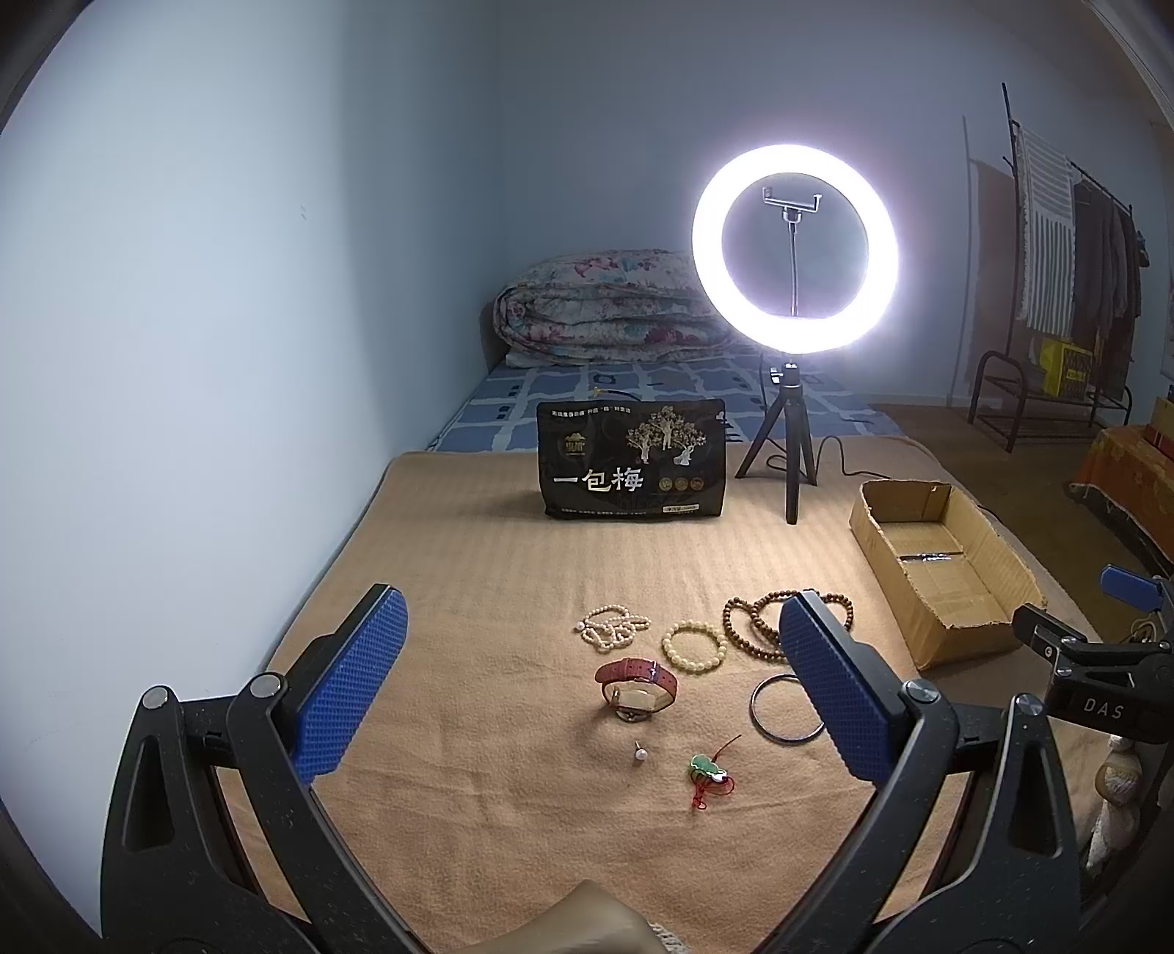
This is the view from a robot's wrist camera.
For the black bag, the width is 14.4 centimetres.
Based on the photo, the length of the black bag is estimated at 23.3 centimetres.
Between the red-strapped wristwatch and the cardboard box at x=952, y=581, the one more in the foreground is the red-strapped wristwatch.
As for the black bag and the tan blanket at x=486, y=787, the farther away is the black bag.
